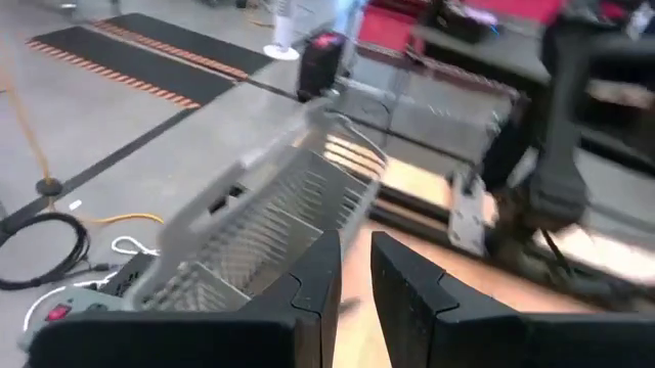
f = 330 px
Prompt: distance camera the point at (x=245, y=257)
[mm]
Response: About 326 mm from the camera.

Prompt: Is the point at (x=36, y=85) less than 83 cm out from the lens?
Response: no

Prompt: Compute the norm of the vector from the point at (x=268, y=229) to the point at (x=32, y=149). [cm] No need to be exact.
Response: About 192 cm.

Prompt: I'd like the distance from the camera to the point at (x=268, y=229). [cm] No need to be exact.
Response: Roughly 35 cm from the viewpoint.

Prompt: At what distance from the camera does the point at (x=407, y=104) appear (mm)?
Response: Roughly 2419 mm from the viewpoint.

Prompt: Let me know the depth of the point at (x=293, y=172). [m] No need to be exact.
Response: Roughly 0.35 m from the viewpoint.

